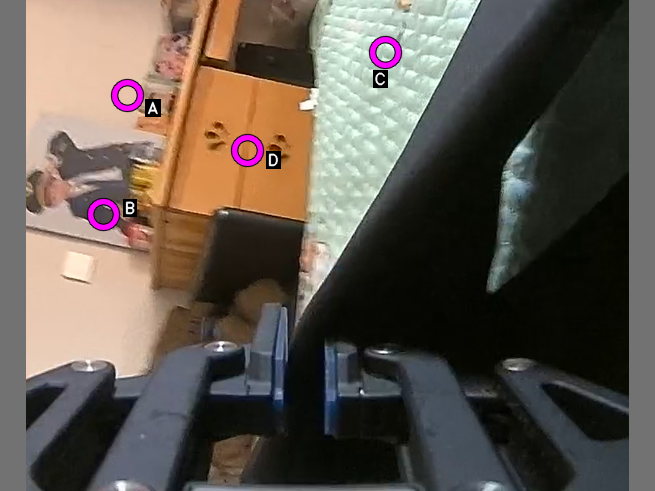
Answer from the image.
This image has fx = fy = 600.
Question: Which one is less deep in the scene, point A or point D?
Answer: point D

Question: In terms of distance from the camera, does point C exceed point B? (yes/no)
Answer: no

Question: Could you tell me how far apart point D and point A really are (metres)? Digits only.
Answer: 0.83

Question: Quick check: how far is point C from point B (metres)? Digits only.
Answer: 1.50

